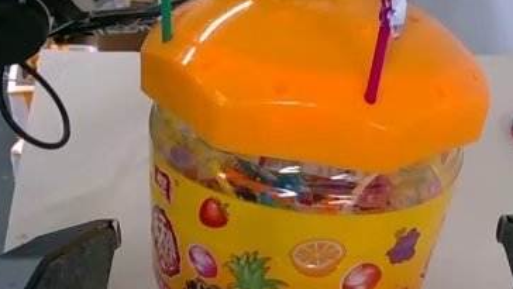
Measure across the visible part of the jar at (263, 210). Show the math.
Physical size ≈ 11.7 cm
Opposite edges: (152, 217), (448, 199)
Apparent size = √((448 - 152)² + (217 - 199)²) = 297 px
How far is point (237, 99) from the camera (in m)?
0.17
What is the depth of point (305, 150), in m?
0.17
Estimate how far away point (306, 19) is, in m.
0.19
